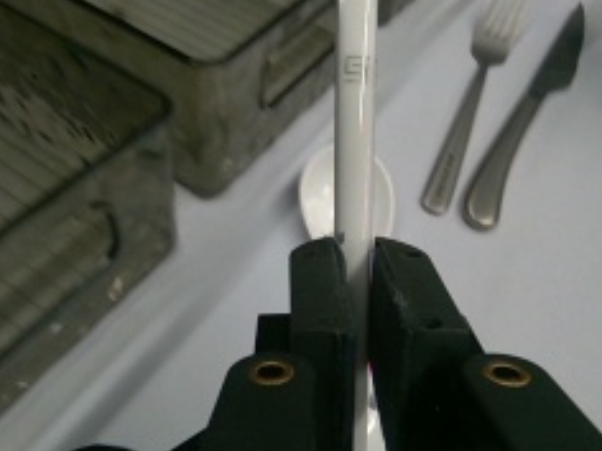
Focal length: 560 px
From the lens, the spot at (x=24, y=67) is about 222 mm away.
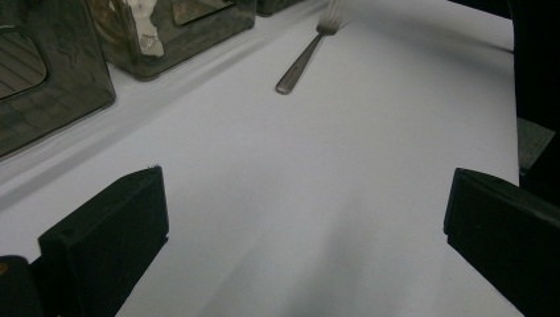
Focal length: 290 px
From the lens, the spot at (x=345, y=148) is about 204 mm away.
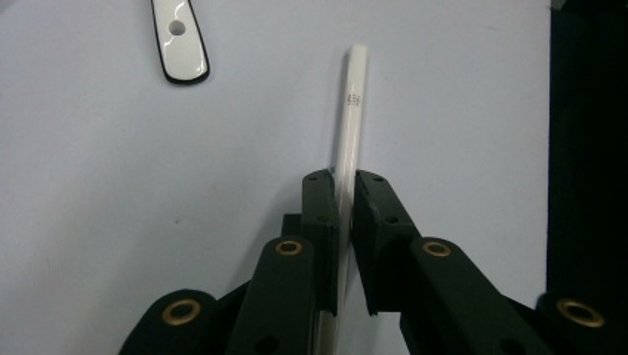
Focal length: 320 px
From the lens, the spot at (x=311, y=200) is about 85 mm away.
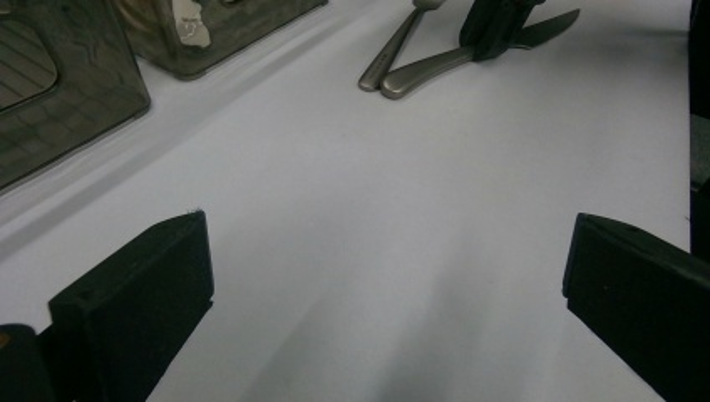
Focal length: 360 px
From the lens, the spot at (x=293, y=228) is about 159 mm away.
